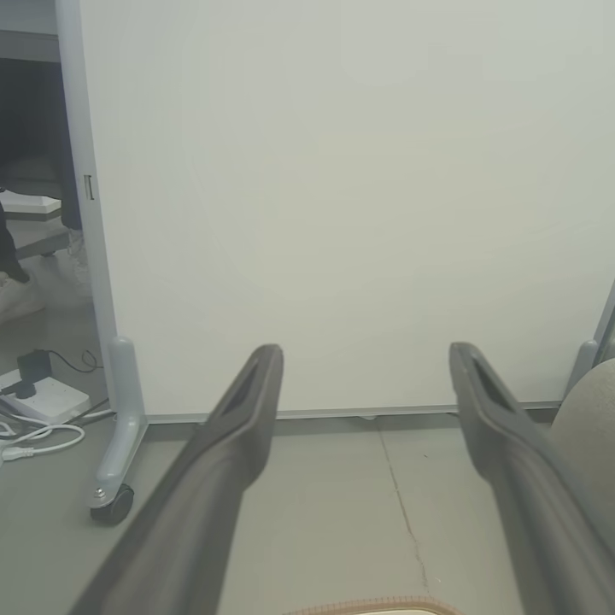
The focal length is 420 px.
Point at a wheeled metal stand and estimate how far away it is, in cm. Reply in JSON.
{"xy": [113, 494], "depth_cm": 62.1}
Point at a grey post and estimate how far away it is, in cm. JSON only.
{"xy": [591, 348], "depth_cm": 94.0}
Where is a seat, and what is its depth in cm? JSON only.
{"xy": [26, 176], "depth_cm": 105.0}
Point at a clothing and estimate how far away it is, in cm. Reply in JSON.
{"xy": [7, 126], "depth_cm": 99.2}
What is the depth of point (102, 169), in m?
0.577
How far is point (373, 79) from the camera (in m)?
0.604
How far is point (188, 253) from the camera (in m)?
0.656
